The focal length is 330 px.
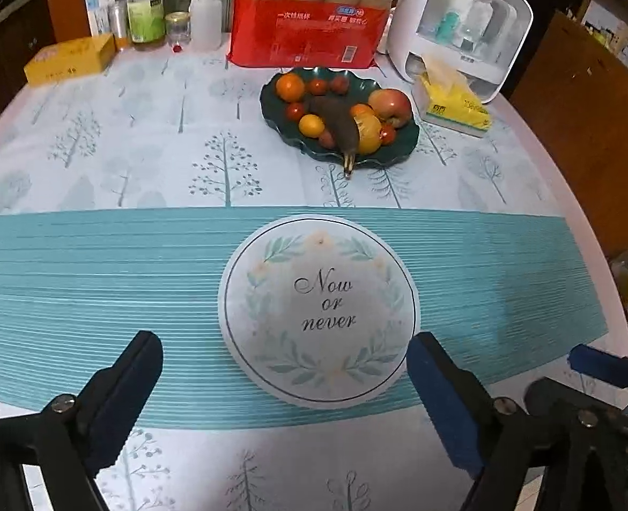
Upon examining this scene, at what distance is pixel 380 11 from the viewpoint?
1.504 feet

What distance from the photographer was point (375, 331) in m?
0.314

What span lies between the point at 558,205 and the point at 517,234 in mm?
190

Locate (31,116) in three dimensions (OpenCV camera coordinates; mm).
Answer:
(-478, -240, 372)

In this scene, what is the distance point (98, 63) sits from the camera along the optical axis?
43.8cm

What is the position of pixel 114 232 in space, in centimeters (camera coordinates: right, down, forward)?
(-21.4, -2.4, 30.8)

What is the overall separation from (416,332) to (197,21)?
0.625 metres

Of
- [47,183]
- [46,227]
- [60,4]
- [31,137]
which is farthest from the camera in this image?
[60,4]

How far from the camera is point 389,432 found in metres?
0.265

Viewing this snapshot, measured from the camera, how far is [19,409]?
0.190 m

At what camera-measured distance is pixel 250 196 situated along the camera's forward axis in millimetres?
367

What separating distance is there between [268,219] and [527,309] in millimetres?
352

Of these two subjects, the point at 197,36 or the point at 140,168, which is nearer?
the point at 140,168

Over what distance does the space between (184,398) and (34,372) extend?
15.7 cm

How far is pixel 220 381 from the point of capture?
0.855 feet

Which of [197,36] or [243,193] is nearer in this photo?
[243,193]

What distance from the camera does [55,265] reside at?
10.70 inches

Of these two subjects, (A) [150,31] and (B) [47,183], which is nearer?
(B) [47,183]

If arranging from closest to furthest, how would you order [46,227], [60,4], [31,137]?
[46,227] < [31,137] < [60,4]

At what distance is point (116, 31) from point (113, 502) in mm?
766

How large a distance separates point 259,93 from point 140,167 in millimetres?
231

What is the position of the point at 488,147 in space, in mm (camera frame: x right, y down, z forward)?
(333, -198, 537)

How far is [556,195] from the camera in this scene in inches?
20.58
